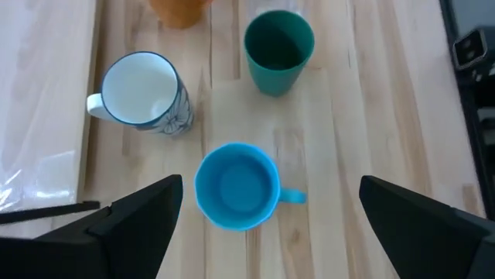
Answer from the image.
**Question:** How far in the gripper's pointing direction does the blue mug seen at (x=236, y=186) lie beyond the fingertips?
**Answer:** 203 millimeters

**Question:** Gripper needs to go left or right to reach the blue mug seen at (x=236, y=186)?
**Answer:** left

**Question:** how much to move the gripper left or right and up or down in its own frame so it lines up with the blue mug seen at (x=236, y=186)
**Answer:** 29 millimeters left and 118 millimeters down

